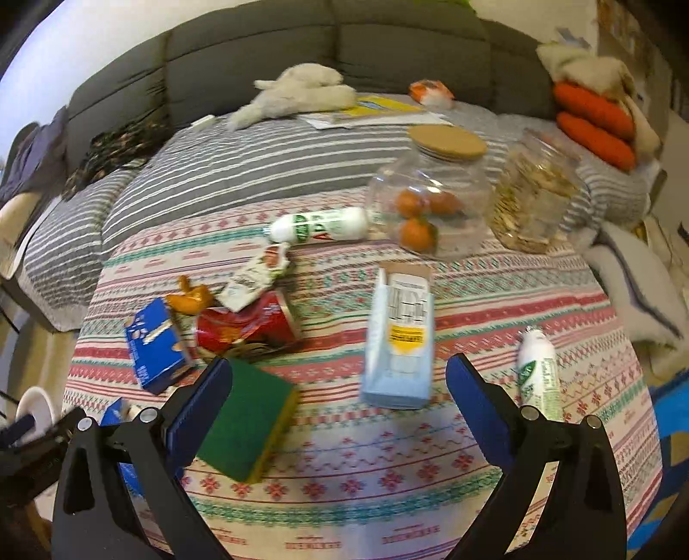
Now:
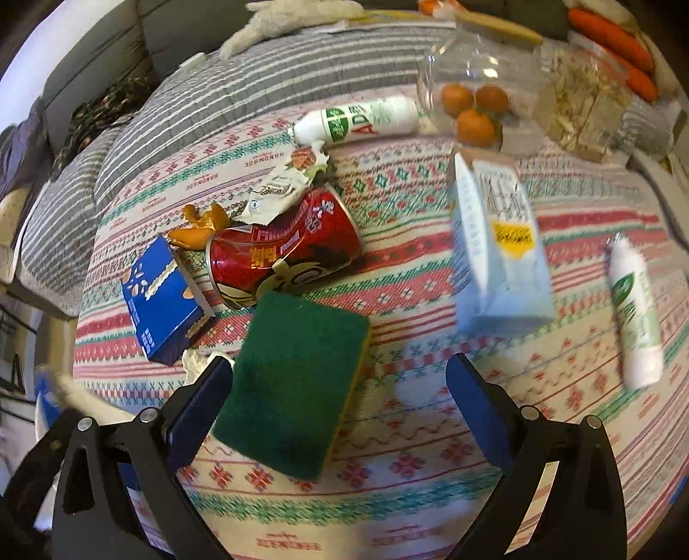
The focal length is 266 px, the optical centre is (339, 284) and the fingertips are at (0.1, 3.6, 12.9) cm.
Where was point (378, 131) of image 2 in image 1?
[333, 238]
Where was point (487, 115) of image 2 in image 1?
[430, 222]
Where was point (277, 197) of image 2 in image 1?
[247, 289]
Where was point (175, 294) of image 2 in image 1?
[167, 345]
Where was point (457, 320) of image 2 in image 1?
[358, 393]
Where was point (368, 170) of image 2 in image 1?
[320, 271]
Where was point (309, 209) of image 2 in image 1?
[262, 307]
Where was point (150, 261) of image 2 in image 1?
[150, 315]
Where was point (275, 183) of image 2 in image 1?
[248, 274]
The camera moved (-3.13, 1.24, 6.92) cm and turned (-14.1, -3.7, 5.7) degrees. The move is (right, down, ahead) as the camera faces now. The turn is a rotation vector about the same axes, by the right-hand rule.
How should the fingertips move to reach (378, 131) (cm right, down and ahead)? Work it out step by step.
In image 1: (333, 238)
Lens distortion: too large to triangulate
Depth ≈ 20.3 cm
Right of the camera ≈ 3.4 cm
Down from the camera ≈ -13.4 cm
Offset = (right, down, depth) - fingertips = (3.4, -13.4, 20.3) - (0.1, 3.6, 12.9) = (3.3, -17.0, 7.4) cm
If I closed now, would that point be between the fingertips? no
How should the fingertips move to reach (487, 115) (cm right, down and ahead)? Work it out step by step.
In image 1: (430, 222)
Lens distortion: too large to triangulate
Depth ≈ 17.6 cm
Right of the camera ≈ 13.4 cm
Down from the camera ≈ -15.3 cm
Offset = (right, down, depth) - fingertips = (13.4, -15.3, 17.6) - (0.1, 3.6, 12.9) = (13.3, -18.9, 4.7) cm
If I closed now, would that point be between the fingertips? no
